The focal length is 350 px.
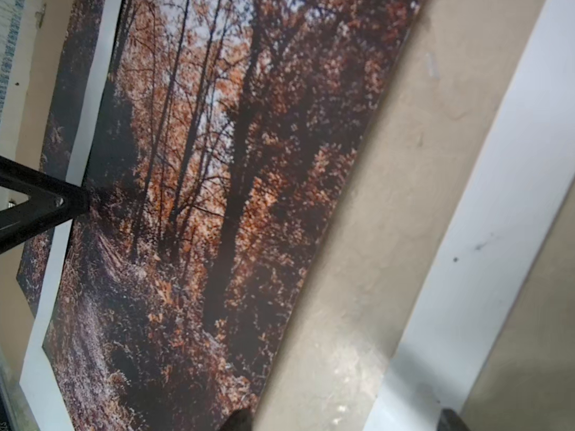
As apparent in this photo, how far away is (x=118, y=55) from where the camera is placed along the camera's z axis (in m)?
0.26

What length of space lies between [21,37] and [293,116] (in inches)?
15.91

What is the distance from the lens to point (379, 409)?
4.69 inches

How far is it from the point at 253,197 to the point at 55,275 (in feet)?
0.75

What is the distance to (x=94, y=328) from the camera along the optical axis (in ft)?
0.86

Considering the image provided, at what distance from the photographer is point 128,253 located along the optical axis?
0.24 meters

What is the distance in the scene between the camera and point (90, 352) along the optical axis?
0.860 feet

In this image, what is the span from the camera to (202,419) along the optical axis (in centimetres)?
18.0

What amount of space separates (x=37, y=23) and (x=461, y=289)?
1.462ft

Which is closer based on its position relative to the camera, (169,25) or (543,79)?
(543,79)

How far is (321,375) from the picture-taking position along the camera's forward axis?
0.14 m

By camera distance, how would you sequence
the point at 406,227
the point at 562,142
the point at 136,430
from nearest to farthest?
the point at 562,142
the point at 406,227
the point at 136,430

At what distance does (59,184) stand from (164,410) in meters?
0.16

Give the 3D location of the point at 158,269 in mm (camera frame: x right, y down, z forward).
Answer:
(-71, 29, 213)

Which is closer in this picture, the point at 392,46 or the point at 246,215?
the point at 392,46

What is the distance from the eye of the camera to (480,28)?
0.342 ft

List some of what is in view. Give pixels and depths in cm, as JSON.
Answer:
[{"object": "white mat", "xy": [498, 195], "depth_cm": 9.7}]

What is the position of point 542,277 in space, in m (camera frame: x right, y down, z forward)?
(0.072, 0.016, 0.089)
